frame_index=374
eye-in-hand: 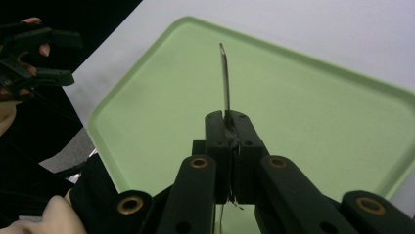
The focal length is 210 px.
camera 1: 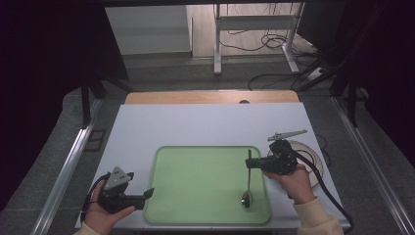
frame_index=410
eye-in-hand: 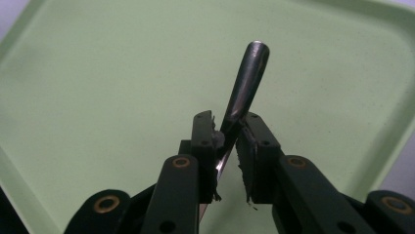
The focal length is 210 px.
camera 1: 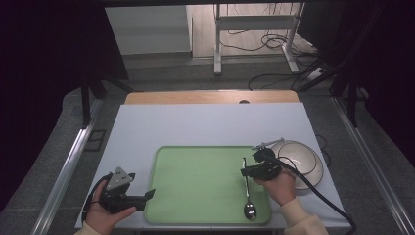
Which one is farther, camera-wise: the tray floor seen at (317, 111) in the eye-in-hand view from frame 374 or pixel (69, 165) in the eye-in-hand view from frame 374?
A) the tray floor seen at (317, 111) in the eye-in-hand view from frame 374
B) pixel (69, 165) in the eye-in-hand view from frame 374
B)
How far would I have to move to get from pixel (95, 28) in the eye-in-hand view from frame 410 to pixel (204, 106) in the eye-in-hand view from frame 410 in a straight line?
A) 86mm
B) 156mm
B)
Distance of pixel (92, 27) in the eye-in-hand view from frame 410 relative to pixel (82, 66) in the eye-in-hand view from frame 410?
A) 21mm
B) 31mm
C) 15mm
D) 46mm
D)
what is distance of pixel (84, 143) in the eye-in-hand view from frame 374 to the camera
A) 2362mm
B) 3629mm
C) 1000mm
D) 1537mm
D)
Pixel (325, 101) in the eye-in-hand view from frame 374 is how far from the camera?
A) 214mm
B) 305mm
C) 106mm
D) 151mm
A)
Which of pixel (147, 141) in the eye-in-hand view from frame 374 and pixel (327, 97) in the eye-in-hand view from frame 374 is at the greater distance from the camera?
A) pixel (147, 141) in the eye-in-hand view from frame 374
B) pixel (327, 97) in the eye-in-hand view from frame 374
A)
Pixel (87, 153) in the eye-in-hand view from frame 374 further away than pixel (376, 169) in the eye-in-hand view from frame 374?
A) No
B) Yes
B)
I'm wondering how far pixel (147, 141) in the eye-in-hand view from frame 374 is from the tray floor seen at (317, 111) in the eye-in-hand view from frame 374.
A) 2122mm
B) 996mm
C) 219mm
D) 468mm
C)
